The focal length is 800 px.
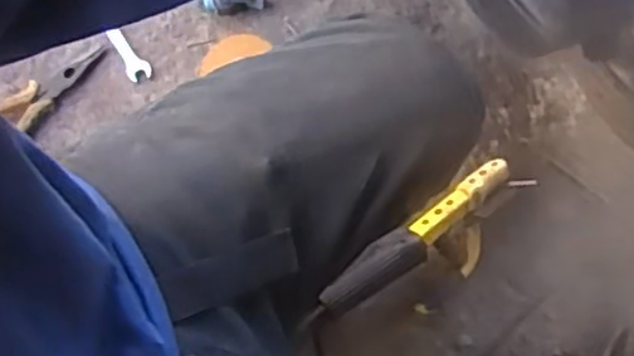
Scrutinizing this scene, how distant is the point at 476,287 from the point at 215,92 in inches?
15.99

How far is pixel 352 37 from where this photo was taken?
58.0cm

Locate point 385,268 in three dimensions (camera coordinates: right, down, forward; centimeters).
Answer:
(6.8, 9.1, 80.5)

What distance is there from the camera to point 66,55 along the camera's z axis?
33.28 inches

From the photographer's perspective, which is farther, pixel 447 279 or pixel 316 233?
pixel 447 279

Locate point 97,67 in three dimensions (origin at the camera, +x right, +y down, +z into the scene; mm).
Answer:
(-239, -121, 860)

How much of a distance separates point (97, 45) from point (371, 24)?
1.254ft

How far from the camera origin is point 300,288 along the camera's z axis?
0.562m

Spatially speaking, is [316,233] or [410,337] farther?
[410,337]

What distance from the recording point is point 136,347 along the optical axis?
0.483m

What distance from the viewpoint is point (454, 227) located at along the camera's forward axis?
837 mm

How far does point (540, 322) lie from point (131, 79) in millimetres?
507

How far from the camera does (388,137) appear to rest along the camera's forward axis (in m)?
0.541

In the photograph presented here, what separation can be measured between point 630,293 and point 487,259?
15.8 cm

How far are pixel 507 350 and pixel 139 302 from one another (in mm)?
486

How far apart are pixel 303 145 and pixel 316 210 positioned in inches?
1.82

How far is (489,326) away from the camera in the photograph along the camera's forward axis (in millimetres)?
845

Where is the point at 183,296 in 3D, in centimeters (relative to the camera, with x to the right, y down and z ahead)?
(-8.9, 7.8, 52.7)

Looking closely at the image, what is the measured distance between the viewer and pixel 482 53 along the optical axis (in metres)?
0.897

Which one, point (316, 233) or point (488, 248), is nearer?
point (316, 233)

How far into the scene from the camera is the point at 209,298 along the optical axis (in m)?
0.533
